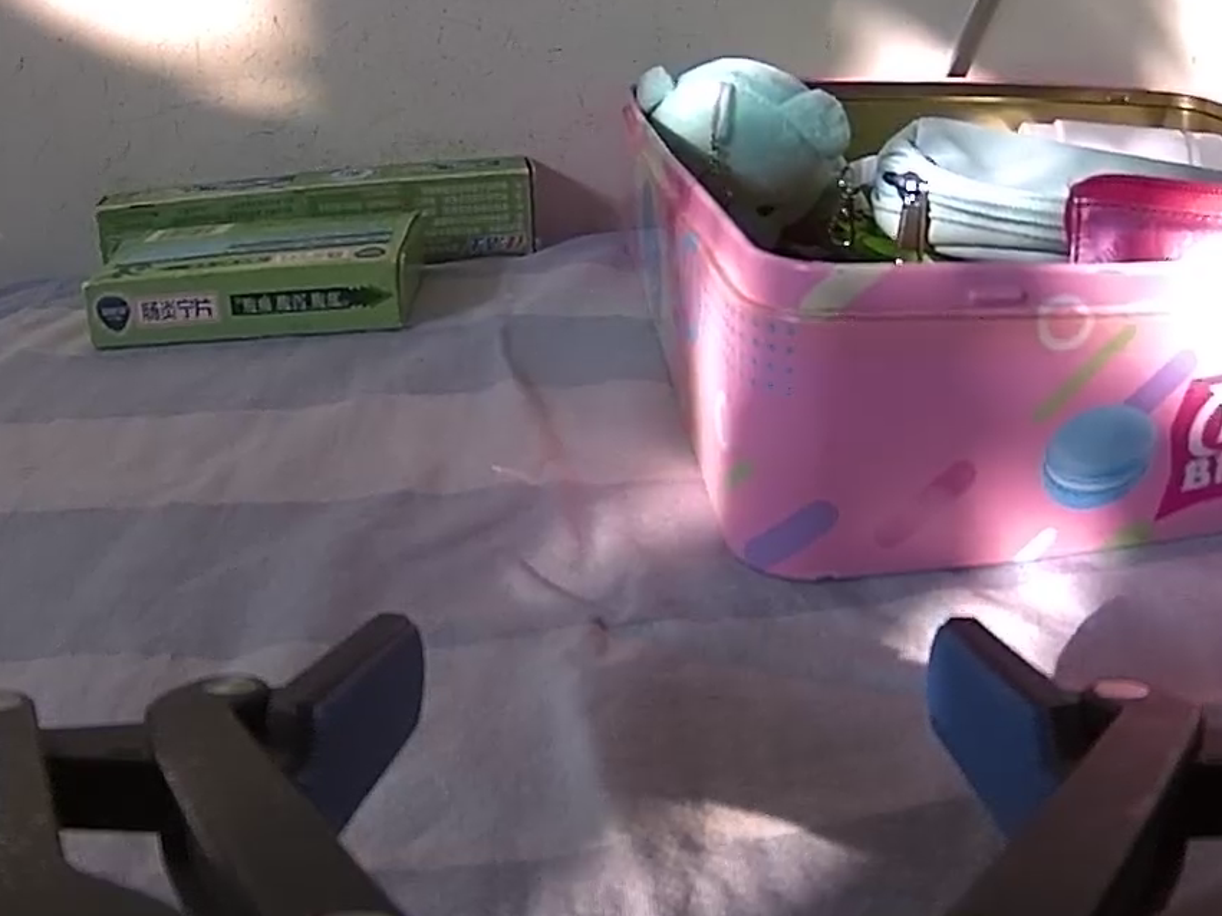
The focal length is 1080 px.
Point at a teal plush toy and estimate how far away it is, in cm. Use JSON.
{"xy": [747, 125], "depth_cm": 37.3}
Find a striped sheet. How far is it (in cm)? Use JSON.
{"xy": [121, 498], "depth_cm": 25.9}
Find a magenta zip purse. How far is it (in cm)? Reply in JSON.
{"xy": [1198, 218], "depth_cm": 27.5}
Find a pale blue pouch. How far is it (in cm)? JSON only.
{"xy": [984, 195], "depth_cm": 32.8}
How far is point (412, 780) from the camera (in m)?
0.17
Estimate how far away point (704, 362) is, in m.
0.26
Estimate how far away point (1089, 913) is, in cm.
6.2
